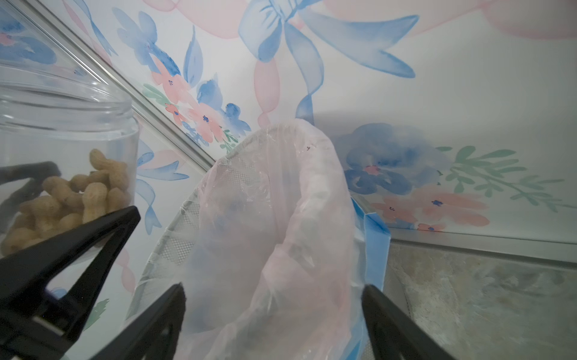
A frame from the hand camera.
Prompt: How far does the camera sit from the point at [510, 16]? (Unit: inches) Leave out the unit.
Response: 5.5

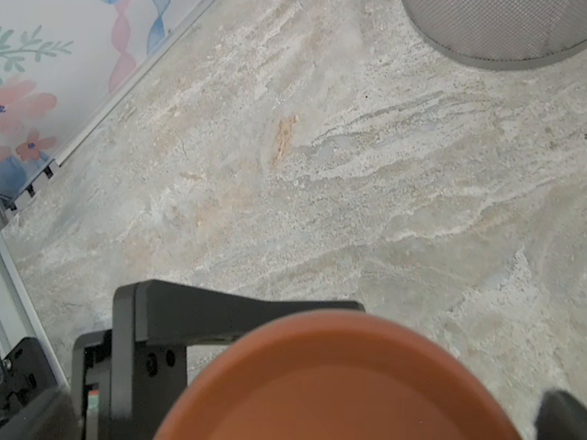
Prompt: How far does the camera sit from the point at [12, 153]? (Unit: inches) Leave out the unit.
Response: 24.5

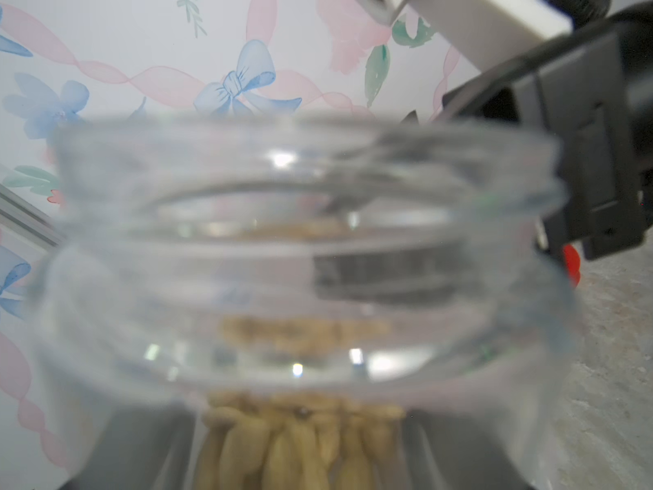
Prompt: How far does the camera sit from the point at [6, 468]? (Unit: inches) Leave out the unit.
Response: 10.2

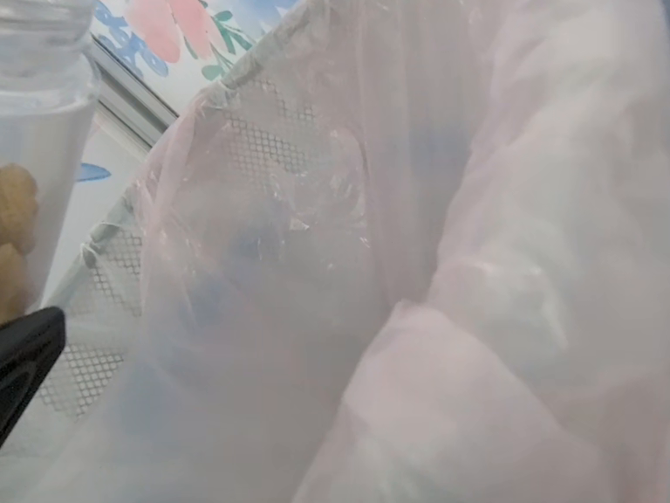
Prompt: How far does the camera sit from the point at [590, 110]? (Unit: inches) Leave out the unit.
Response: 3.5

